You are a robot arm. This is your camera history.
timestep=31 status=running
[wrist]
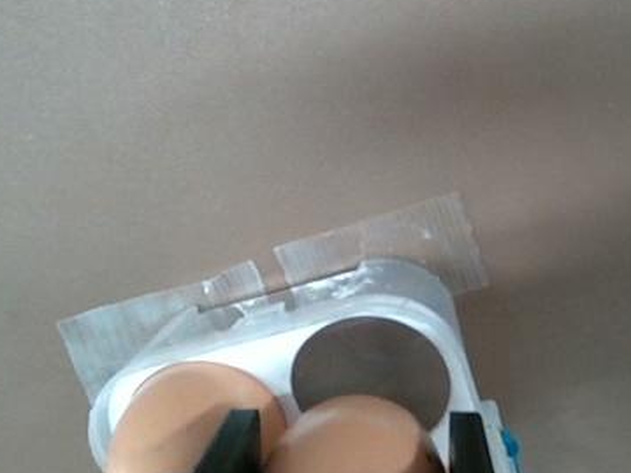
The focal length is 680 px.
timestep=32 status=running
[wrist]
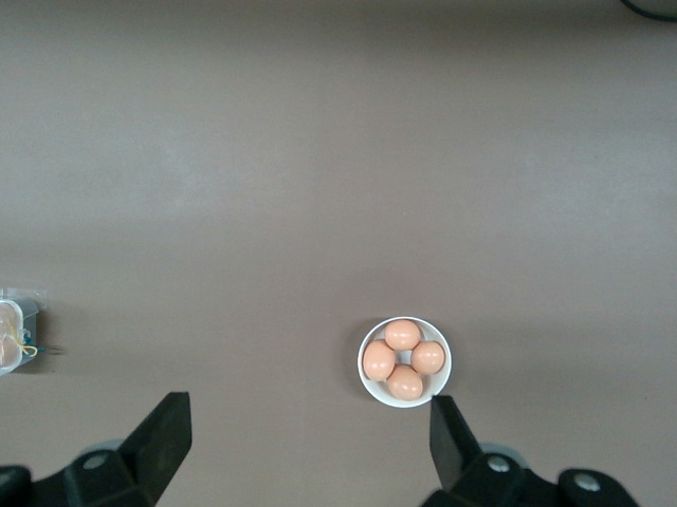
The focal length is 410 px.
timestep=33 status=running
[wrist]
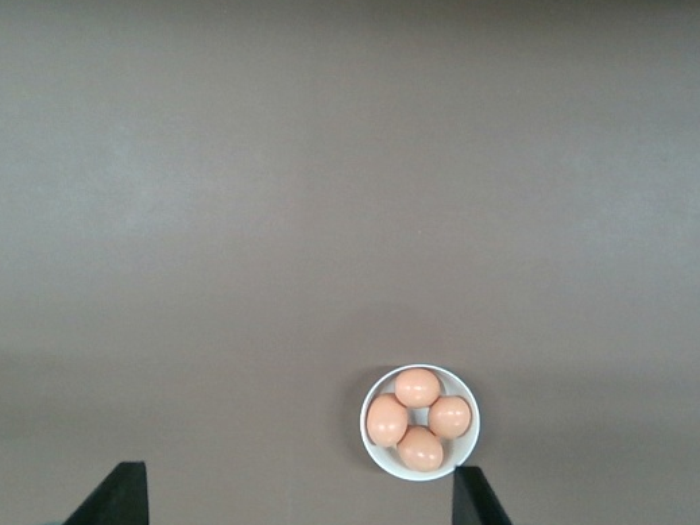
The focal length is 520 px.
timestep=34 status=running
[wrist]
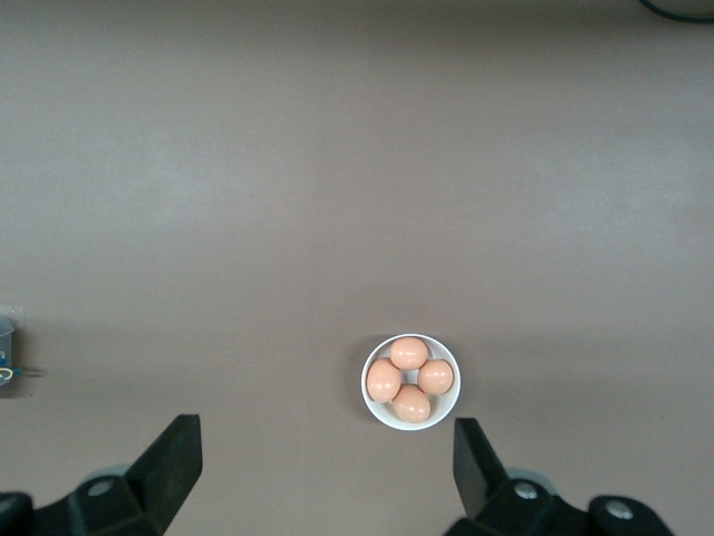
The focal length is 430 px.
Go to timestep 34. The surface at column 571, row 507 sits 4.2 inches from the camera.
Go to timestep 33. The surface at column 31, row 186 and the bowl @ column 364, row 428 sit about 17.4 inches from each other.
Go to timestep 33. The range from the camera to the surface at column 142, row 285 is 22.1 inches.
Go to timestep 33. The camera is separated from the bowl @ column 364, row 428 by 20.5 inches.
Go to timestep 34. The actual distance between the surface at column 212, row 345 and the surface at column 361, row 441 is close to 9.2 inches.
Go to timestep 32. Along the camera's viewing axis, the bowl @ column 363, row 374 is 20.8 inches out.
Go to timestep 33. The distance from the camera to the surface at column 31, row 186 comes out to 22.1 inches.
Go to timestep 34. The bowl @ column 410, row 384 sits 21.1 inches from the camera.
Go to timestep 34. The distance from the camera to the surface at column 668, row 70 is 21.1 inches.
